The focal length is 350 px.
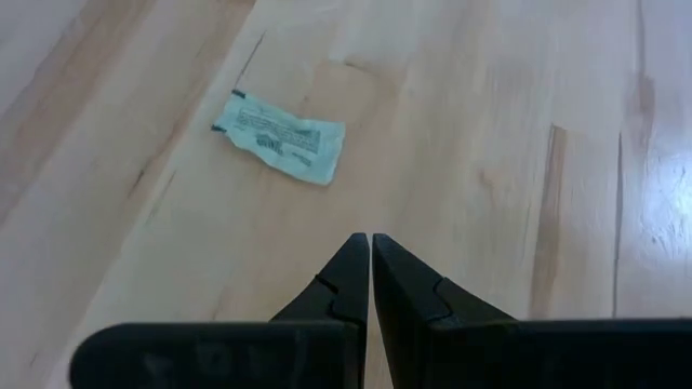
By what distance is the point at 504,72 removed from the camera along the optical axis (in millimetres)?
204

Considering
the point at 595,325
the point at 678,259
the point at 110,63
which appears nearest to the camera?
the point at 595,325

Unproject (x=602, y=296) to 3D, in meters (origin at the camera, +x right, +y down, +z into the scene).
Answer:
(0.127, 0.051, 0.170)

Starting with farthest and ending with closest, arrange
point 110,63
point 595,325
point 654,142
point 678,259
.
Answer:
point 654,142
point 678,259
point 110,63
point 595,325

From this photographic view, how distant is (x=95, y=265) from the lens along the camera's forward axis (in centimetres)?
13.7

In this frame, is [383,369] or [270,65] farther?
[270,65]

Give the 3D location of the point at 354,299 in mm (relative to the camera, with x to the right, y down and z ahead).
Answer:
(2, 20, 67)

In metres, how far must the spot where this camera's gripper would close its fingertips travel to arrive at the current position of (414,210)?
0.064

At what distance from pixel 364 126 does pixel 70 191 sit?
0.131m

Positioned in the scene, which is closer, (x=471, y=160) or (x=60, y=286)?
(x=60, y=286)

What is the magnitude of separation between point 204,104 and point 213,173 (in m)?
0.035

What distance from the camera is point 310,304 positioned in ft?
0.213

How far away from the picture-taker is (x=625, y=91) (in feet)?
0.709

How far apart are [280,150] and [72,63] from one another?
4.11 inches

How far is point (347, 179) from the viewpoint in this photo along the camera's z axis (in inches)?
6.55

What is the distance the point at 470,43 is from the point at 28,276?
239mm

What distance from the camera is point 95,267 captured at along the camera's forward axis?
0.137m

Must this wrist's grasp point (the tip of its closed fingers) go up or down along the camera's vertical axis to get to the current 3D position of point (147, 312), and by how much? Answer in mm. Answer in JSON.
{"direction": "down", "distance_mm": 28}

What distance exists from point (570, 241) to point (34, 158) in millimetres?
249

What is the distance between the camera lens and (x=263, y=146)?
6.25 inches

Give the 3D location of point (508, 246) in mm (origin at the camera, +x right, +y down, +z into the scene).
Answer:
(80, 26, 170)

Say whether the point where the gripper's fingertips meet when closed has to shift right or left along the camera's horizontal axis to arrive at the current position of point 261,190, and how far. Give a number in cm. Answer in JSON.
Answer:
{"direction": "left", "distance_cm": 4.7}

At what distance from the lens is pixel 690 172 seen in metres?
0.205

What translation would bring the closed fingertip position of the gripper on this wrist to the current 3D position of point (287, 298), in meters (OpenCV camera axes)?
(-0.034, 0.025, 0.036)

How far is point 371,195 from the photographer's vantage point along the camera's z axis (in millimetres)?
166

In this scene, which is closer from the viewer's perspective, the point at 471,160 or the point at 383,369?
the point at 383,369
